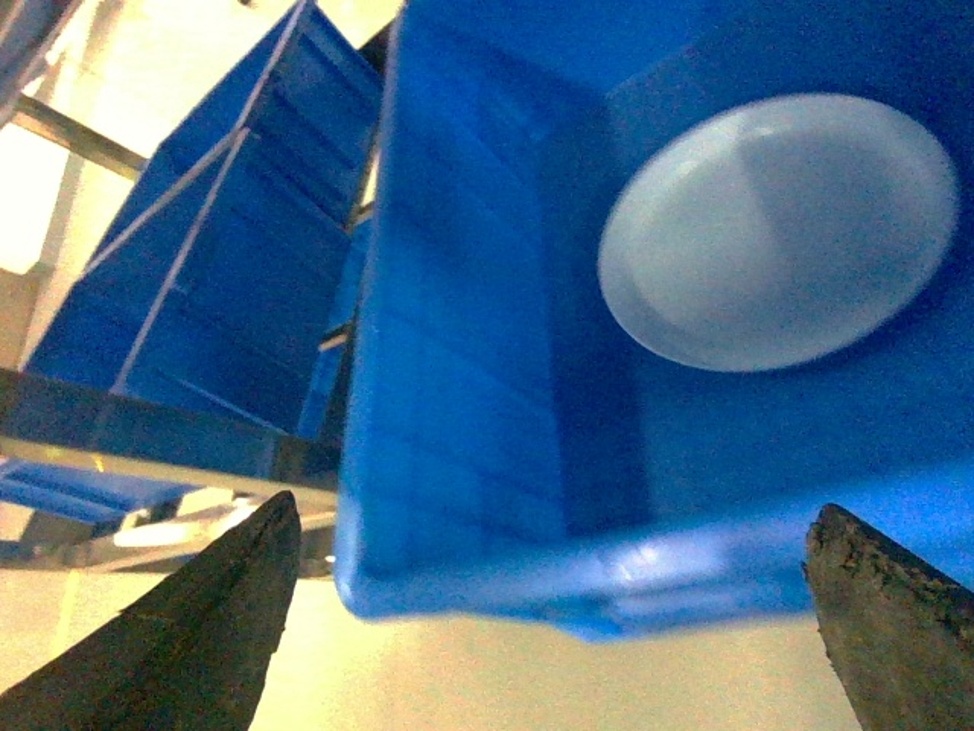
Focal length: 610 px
The gap between the jaw tips and the blue tray is about 0.234m.
The distance from the fingertips to the deep blue crate is 0.255m.
